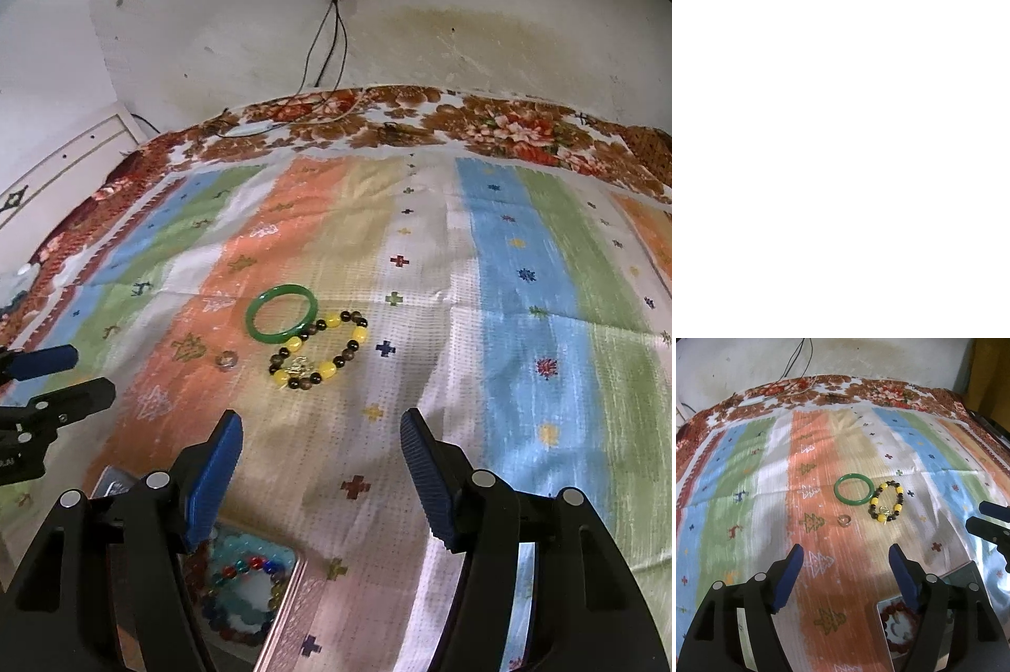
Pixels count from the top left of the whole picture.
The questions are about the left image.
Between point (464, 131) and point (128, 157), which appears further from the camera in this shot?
point (128, 157)

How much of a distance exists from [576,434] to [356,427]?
17.7 centimetres

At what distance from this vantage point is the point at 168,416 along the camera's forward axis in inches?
9.90

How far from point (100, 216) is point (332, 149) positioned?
61.8 cm

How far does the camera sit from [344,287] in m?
0.32

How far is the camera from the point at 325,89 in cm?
78.0

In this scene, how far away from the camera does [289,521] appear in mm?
189

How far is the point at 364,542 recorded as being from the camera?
172 millimetres

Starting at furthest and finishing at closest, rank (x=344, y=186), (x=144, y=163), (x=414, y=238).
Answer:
(x=144, y=163) > (x=344, y=186) > (x=414, y=238)

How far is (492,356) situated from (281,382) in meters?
0.18

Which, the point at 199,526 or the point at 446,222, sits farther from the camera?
the point at 446,222

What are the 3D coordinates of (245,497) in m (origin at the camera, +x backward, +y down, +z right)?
(-0.203, 0.116, -0.064)

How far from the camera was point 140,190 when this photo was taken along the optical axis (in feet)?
2.25

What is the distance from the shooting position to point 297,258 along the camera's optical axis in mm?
370

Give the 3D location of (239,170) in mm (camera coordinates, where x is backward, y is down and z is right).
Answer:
(-616, -364, -209)

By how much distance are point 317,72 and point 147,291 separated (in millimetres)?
851

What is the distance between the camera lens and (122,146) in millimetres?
879
